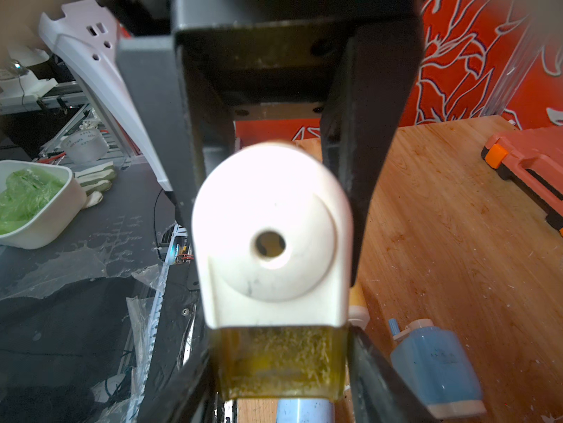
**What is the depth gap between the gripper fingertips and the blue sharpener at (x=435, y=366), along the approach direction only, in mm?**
80 mm more.

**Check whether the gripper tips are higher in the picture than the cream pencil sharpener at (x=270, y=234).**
No.

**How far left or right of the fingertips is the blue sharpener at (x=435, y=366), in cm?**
That's 14.8 cm right.

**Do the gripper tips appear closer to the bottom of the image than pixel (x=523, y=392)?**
No.

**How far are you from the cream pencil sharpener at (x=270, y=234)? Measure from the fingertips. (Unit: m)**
Approximately 0.055 m.

